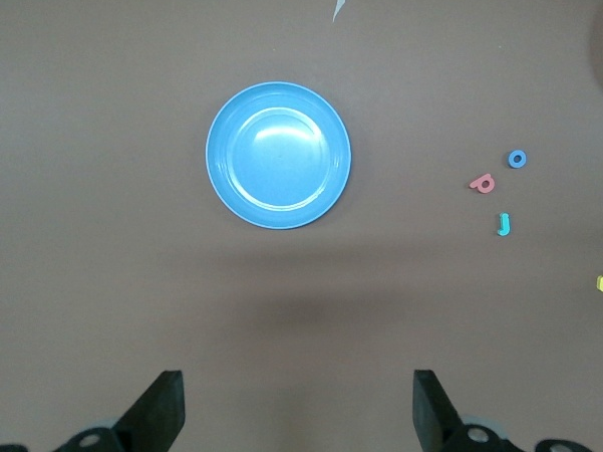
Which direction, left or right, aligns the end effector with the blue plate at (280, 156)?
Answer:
left
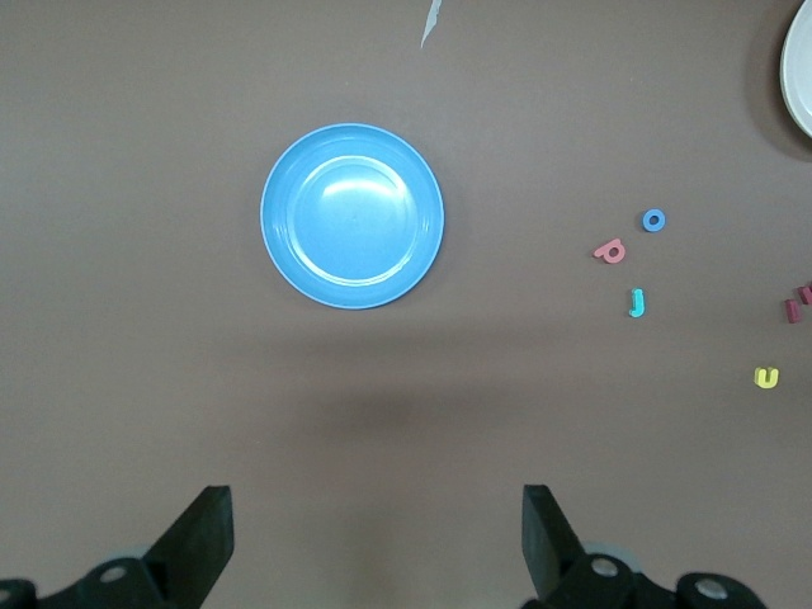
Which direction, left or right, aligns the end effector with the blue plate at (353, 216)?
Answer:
left
